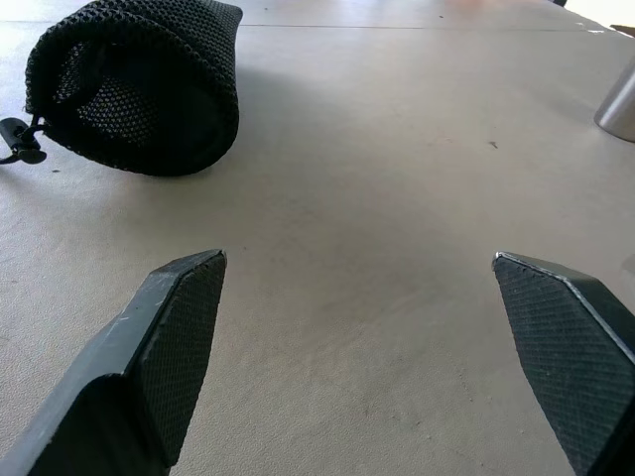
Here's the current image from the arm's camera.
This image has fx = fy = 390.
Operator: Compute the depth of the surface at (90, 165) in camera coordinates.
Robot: The depth is 19.6 centimeters.
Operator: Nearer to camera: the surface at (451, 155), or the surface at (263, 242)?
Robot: Going with the surface at (263, 242).
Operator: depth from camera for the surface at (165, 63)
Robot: Depth: 17.2 centimeters.
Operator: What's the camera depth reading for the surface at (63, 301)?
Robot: Somewhere near 14.0 centimeters.
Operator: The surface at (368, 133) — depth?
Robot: It's 24.9 centimeters away.
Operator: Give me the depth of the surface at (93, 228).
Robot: Roughly 16.6 centimeters from the viewpoint.
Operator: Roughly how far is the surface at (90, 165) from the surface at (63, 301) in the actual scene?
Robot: approx 8.6 centimeters
